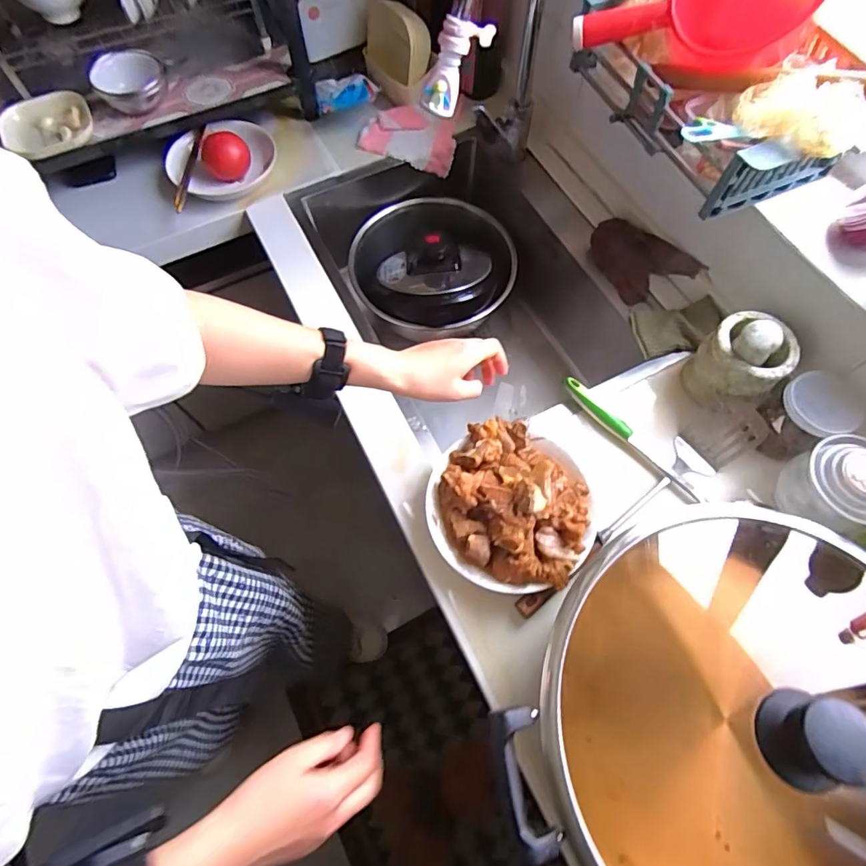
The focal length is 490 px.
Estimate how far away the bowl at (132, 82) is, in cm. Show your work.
Opposite edges: (89, 82), (166, 82)
True size: about 12.8 cm
Apparent size = 166 - 89 = 77 px
Depth = focal length * true size / apparent size = 490 * 12.8 / 77 = 81.5 cm
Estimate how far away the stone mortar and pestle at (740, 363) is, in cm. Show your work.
Opposite edges: (684, 363), (798, 363)
True size: about 15.0 cm
Apparent size = 798 - 684 = 114 px
Depth = focal length * true size / apparent size = 490 * 15.0 / 114 = 64.5 cm
